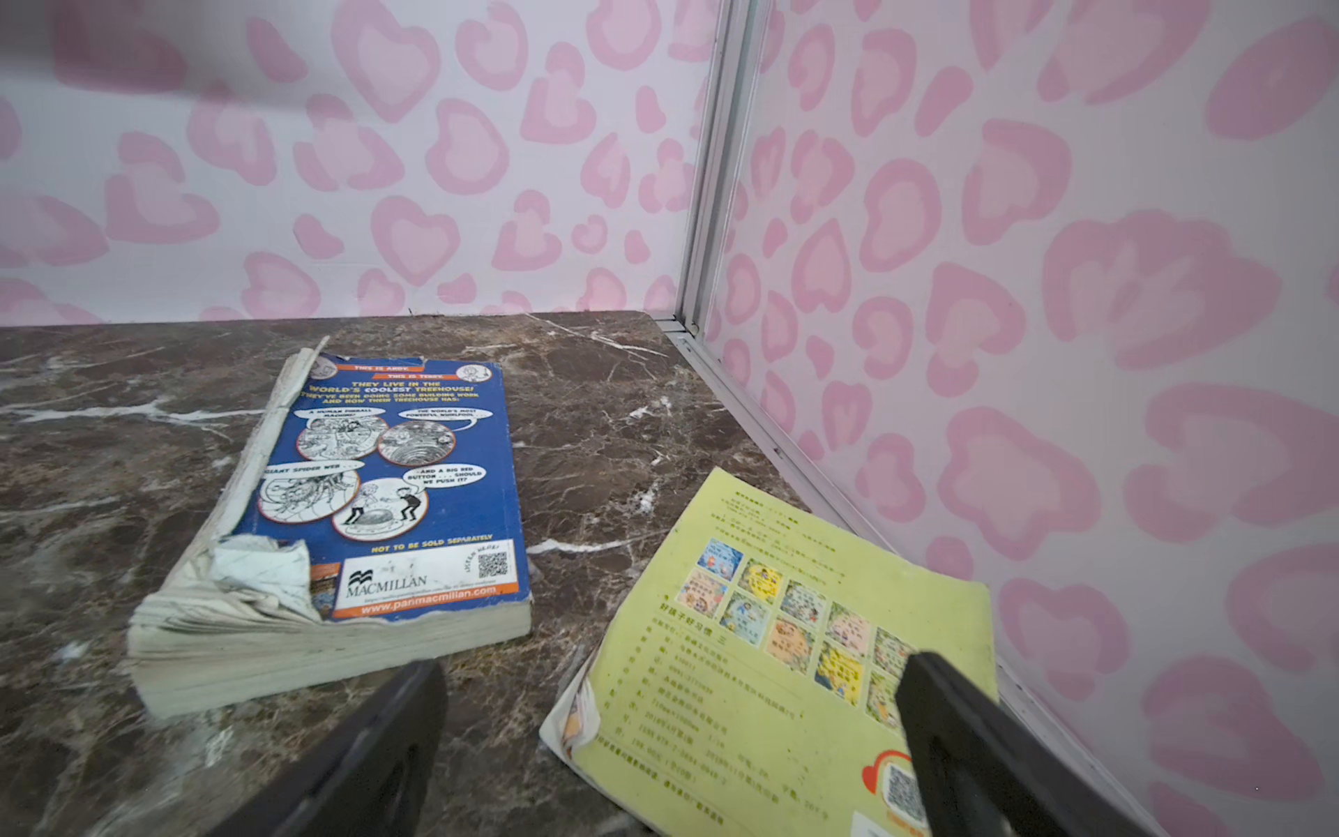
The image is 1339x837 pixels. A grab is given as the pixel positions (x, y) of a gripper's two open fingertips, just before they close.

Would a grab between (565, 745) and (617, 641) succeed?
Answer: No

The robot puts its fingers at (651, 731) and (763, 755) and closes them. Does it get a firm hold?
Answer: No

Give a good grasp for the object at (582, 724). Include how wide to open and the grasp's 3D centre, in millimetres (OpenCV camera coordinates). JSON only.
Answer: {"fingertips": [[554, 675], [633, 699]], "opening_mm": 34, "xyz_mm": [-28, 102, 192]}

